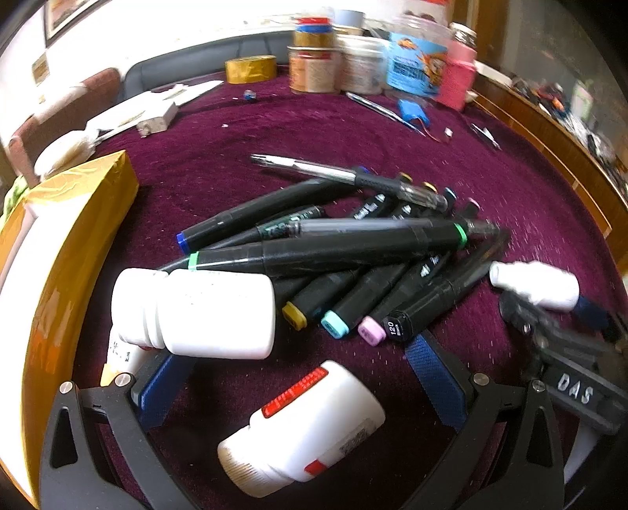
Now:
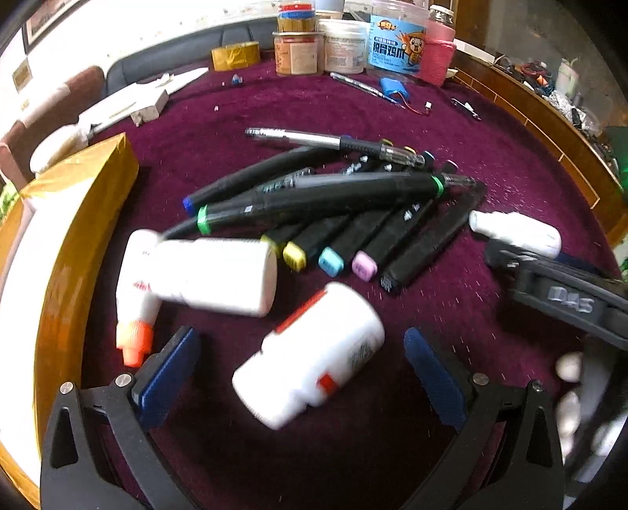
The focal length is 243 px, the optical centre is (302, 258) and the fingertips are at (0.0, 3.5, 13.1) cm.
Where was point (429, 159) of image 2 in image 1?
[450, 199]
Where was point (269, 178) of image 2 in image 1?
[273, 215]
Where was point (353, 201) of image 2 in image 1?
[365, 255]
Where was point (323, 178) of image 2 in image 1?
[333, 223]
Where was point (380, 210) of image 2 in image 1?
[395, 264]
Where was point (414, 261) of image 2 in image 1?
[427, 320]
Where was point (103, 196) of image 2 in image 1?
[96, 218]
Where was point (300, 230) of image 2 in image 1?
[303, 284]
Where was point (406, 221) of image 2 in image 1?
[422, 278]
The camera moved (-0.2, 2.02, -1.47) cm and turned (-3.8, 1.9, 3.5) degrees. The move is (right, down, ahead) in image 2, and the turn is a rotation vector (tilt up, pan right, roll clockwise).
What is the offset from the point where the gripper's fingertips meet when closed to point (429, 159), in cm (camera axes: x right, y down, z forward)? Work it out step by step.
In image 1: (450, 199)
Lens distortion: too large to triangulate
Depth by eye ≈ 16.9 cm
Right of the camera ≈ 10.5 cm
Down from the camera ≈ -8.3 cm
From the fingertips = (right, down, depth) − fingertips = (10.5, -8.3, 16.9) − (0.0, 3.5, 13.1) = (10.5, -11.8, 3.8) cm
Between the fingers? no
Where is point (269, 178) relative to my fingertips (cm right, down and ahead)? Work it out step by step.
In image 1: (273, 215)
Lens distortion: too large to triangulate
Depth by eye ≈ 16.3 cm
Right of the camera ≈ -2.3 cm
Down from the camera ≈ -5.7 cm
From the fingertips = (right, down, depth) − fingertips = (-2.3, -5.7, 16.3) − (0.0, 3.5, 13.1) = (-2.3, -9.2, 3.2) cm
Between the fingers? no
